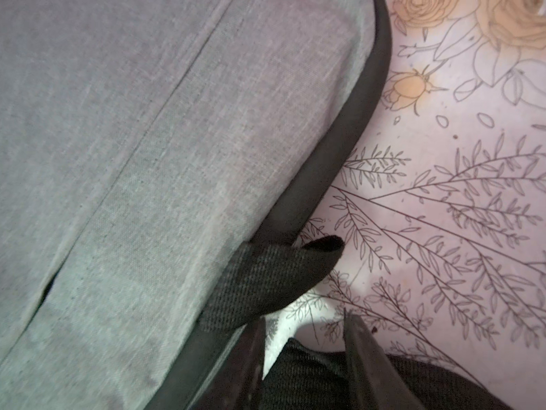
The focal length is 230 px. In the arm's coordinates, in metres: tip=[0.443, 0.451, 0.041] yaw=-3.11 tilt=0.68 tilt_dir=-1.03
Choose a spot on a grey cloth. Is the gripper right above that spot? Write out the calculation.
Grey cloth: pixel (158, 113)
Where the gripper would land: (320, 315)
Error right in the image ≈ -0.054 m
Error up in the image ≈ 0.085 m
Image right, in the arm's axes = (cos(yaw), sin(yaw)) = (cos(-3.11), sin(-3.11)) = (-1.000, -0.032)
Image up, in the arm's axes = (-sin(yaw), cos(yaw)) = (0.032, -1.000)
Move = error right * image right + error up * image up = -0.054 * (-1.000, -0.032) + 0.085 * (0.032, -1.000) = (0.057, -0.083) m
Target = tip + move = (0.443, 0.451) + (0.057, -0.083) = (0.500, 0.368) m
Distance to move = sqrt(0.057^2 + (-0.083)^2) = 0.101 m
Lined up (within 0.02 m)? 0.101 >= 0.02, so no
